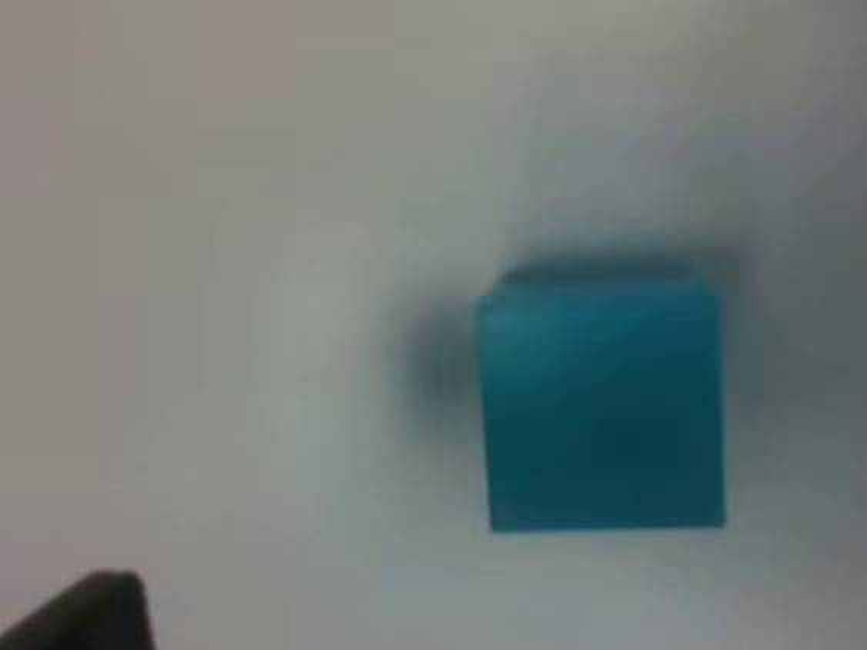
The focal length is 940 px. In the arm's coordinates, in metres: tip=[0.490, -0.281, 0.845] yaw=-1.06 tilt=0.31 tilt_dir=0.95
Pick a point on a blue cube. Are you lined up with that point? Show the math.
Blue cube: at (601, 370)
Where the gripper would land: (535, 514)
Error right in the image ~ 0.011 m
Error up in the image ~ 0.026 m
Image right, in the arm's axes = (cos(yaw), sin(yaw)) = (cos(-1.06), sin(-1.06)) = (0.489, -0.872)
Image up, in the arm's axes = (-sin(yaw), cos(yaw)) = (0.872, 0.489)
Move = error right * image right + error up * image up = 0.011 * (0.489, -0.872) + 0.026 * (0.872, 0.489) = (0.028, 0.003) m
Target = tip + move = (0.490, -0.281) + (0.028, 0.003) = (0.518, -0.278) m
Length of the move = sqrt(0.028**2 + 0.003**2) = 0.028 m
Lined up (within 0.02 m)? 0.028 >= 0.02, so no
